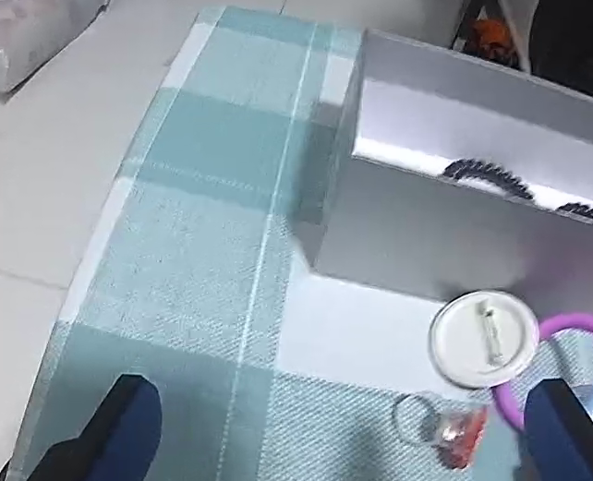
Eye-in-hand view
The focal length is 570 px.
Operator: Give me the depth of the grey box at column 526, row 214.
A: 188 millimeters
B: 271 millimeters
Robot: A
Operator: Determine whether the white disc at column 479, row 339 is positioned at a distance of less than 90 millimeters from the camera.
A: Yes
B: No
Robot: B
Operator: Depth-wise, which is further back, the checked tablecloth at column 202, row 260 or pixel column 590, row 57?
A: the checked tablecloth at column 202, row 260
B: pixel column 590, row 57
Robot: B
